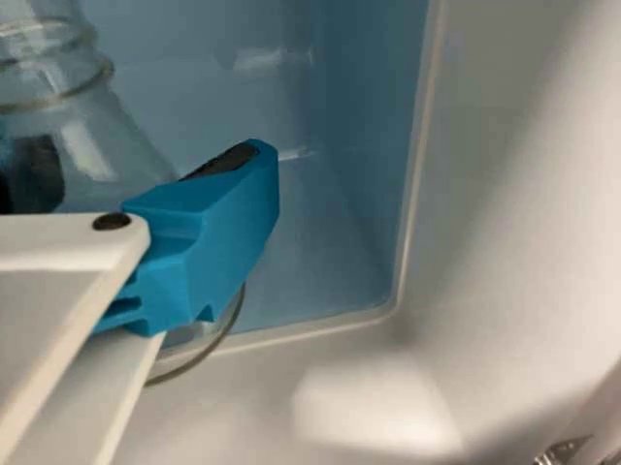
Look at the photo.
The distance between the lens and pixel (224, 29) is 22 centimeters.
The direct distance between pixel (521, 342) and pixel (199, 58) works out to 20 centimeters.
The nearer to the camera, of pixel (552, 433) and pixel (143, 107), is pixel (552, 433).
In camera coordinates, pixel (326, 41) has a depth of 22 centimeters.
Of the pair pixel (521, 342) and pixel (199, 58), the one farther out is pixel (199, 58).
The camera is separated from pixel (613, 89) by 6 centimeters.
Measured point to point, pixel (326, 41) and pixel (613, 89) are 18 centimeters apart.
